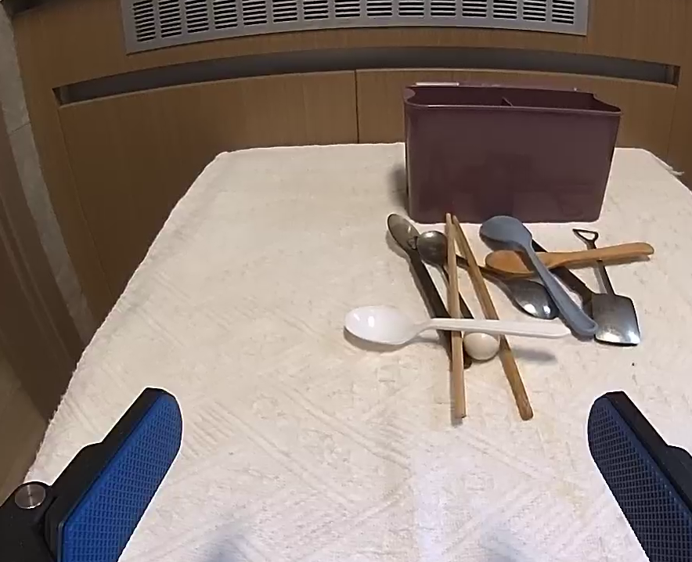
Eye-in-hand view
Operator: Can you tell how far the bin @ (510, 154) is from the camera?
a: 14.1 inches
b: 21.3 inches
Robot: a
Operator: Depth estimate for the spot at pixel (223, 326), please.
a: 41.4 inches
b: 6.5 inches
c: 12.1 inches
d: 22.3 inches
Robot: c
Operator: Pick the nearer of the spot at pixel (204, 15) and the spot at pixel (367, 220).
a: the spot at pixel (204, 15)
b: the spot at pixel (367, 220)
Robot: b
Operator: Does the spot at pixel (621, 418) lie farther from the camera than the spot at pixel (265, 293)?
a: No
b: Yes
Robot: a
